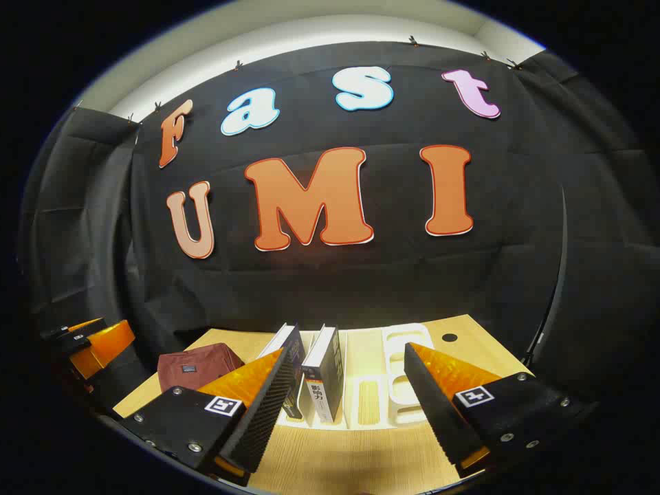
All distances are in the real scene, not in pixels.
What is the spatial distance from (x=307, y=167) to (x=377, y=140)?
221 millimetres

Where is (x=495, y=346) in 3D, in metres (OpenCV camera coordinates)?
(0.518, 0.350, 0.481)

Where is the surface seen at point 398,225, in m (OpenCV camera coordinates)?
(0.197, -0.074, 0.613)

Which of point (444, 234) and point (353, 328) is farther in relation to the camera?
point (353, 328)

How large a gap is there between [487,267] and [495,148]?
18.68 inches

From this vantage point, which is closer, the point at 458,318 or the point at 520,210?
the point at 520,210

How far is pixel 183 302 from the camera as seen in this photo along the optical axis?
0.769 meters

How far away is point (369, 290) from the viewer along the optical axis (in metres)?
0.681

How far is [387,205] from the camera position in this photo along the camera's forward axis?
60.2cm

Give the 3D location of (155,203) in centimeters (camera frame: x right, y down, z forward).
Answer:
(-70.1, -20.3, 66.3)

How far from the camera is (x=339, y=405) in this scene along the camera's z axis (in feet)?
1.337

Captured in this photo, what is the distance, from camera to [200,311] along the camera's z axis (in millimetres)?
794

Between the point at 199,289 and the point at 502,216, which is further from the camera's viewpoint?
the point at 199,289

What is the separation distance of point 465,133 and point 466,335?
75.9 cm

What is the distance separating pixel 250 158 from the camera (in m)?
0.602

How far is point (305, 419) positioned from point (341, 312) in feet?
1.420

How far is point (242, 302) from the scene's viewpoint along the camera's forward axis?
2.390 feet

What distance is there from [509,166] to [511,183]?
0.225 feet

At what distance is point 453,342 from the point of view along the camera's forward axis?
0.569 meters

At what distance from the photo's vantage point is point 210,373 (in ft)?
1.446

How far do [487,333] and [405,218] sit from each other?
0.533 meters
